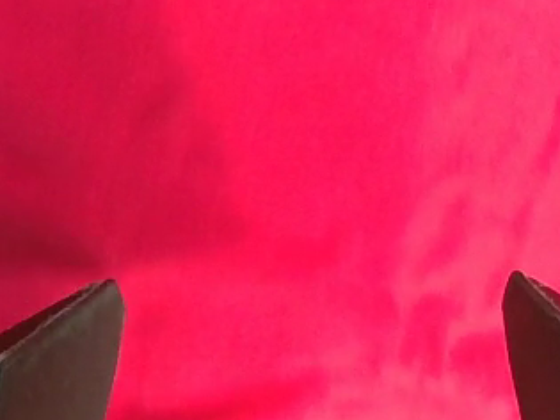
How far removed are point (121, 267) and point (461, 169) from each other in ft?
0.364

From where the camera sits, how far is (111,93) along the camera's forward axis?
0.514 feet

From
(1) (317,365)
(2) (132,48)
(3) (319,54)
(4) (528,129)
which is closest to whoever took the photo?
(2) (132,48)

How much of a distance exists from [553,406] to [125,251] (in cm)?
10.1

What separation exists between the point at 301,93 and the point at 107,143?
5.2cm

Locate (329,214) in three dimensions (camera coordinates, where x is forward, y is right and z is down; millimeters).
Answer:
(196, 14, 1)

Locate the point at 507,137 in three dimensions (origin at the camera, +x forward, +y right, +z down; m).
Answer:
(0.226, 0.075, -0.024)

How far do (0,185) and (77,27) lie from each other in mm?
37

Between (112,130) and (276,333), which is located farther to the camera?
(276,333)

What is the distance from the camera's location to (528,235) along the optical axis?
24.7 cm

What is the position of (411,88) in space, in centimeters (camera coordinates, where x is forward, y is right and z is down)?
(19.9, 3.8, -3.5)

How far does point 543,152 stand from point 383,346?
0.088 m

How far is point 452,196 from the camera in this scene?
22.1 centimetres

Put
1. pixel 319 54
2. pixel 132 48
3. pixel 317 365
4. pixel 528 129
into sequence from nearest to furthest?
pixel 132 48, pixel 319 54, pixel 317 365, pixel 528 129

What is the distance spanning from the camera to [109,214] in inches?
6.47

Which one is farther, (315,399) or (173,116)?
(315,399)

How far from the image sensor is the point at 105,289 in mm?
144

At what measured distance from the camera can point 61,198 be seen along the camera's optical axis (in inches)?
6.22

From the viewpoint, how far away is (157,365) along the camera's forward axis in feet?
0.595

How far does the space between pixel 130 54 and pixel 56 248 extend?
47 mm

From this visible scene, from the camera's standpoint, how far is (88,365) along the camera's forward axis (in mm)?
130

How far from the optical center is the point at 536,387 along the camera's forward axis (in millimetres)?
127

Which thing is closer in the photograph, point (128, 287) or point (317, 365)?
point (128, 287)
